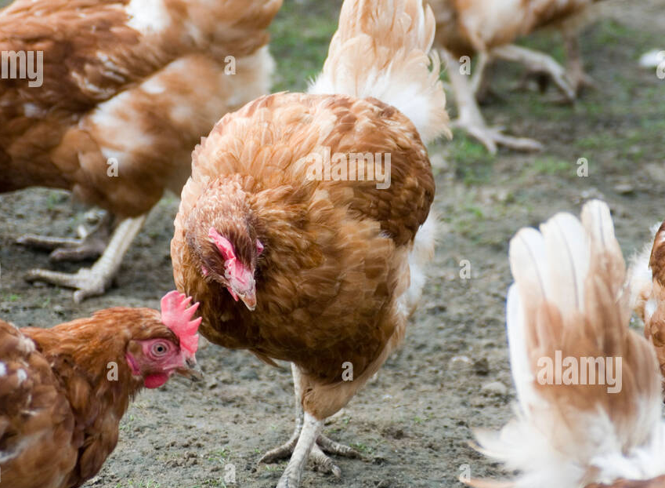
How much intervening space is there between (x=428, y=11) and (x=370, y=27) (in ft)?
1.08

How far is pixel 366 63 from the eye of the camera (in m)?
3.89

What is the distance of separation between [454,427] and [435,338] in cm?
61

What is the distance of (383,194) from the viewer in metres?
3.40

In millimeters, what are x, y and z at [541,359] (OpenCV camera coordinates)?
(531, 293, 2683)

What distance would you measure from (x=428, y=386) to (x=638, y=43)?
12.7 ft

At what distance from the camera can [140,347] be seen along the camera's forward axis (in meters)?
3.17

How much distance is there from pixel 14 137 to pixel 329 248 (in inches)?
72.1

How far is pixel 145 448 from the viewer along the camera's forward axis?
3757 millimetres

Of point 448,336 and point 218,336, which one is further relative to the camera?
point 448,336

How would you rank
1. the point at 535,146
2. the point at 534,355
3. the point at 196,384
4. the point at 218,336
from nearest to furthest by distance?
the point at 534,355 < the point at 218,336 < the point at 196,384 < the point at 535,146

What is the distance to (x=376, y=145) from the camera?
3.47 m

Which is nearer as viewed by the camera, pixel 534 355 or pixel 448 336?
pixel 534 355

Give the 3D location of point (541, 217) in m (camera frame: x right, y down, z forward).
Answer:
(1.06, -0.13, 5.30)

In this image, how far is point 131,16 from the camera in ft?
14.6

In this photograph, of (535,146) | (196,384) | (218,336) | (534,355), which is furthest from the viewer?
(535,146)

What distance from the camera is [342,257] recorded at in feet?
10.5

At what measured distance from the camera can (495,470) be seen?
149 inches

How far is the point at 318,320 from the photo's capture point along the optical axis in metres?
3.22

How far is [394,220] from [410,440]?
947 millimetres

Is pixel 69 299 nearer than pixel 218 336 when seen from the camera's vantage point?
No

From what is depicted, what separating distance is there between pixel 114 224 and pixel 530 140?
242cm

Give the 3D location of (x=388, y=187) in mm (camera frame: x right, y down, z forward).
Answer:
(184, -185, 3431)
